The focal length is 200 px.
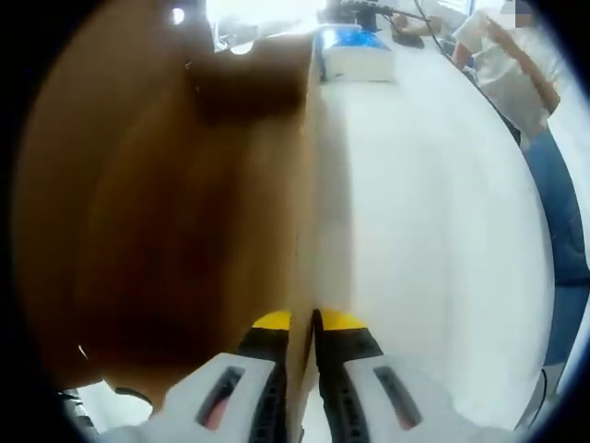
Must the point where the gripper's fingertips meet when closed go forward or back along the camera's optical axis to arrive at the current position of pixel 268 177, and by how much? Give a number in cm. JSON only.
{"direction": "forward", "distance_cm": 3.4}

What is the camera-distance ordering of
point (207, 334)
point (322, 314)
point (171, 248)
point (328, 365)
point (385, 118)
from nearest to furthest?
1. point (328, 365)
2. point (322, 314)
3. point (207, 334)
4. point (171, 248)
5. point (385, 118)

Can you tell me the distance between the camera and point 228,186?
0.160 meters

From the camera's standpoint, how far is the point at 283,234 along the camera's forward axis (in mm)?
141

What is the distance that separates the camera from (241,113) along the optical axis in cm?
19.3

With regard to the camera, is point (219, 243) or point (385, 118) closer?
point (219, 243)

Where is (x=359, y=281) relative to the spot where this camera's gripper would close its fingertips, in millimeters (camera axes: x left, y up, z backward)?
(-40, 12, -4)

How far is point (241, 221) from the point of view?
0.489 ft

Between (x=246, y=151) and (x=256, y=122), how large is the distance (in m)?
0.043

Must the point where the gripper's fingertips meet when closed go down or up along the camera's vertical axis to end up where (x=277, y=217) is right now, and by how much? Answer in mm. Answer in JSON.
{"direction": "up", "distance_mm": 57}

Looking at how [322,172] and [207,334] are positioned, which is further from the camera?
[322,172]

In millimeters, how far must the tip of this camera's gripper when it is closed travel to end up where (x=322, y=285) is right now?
18

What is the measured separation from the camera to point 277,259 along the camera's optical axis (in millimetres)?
136

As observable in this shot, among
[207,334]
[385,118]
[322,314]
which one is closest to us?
[322,314]

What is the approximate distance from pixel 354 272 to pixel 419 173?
10.6 centimetres

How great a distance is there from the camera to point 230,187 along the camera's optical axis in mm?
160

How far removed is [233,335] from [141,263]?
0.324 feet

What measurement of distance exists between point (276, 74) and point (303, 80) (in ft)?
0.098

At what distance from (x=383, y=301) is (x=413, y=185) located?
0.321 ft

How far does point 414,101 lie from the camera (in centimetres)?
18.6

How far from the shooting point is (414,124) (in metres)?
0.172

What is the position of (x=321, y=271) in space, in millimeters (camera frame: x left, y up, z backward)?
(-11, -32, -135)

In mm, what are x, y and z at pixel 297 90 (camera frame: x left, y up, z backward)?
(9, 143, -172)

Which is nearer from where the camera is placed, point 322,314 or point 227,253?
point 322,314

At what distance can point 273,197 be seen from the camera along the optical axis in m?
0.152

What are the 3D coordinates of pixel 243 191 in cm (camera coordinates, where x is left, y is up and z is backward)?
(5.2, 2.9, -15.7)

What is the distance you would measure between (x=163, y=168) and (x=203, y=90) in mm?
105
